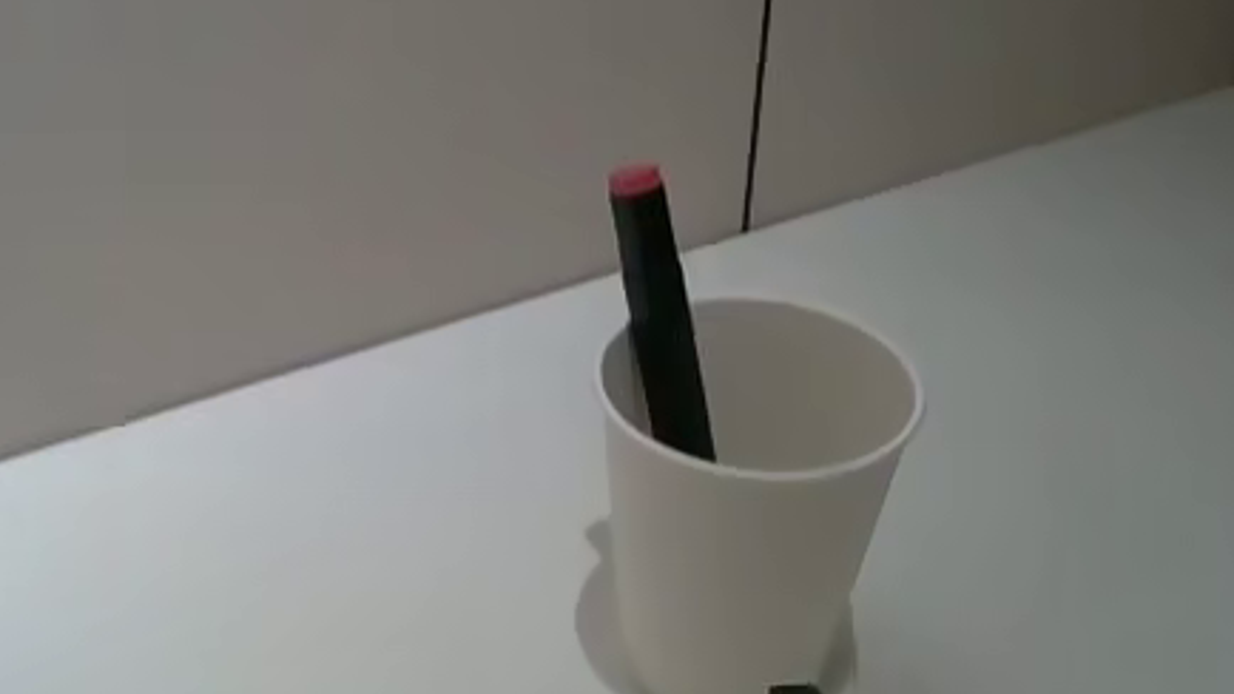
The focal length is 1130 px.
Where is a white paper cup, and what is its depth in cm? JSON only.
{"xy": [737, 550], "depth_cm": 26.4}
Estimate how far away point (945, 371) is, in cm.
43.8
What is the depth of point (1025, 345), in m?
0.450
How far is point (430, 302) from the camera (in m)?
0.472
